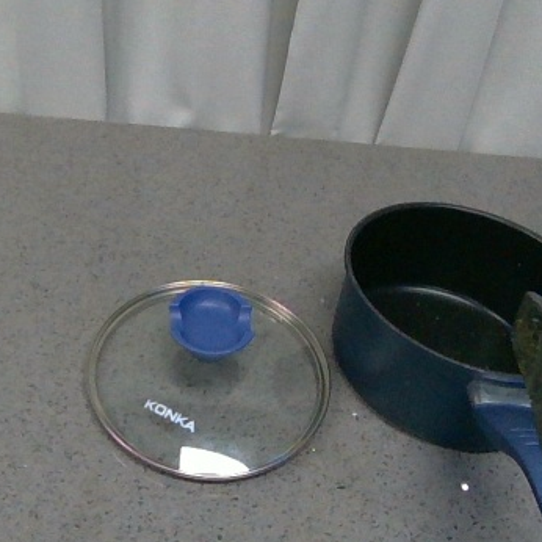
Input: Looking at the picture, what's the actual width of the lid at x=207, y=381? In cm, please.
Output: 16.8 cm
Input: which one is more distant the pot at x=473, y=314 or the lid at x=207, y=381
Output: the pot
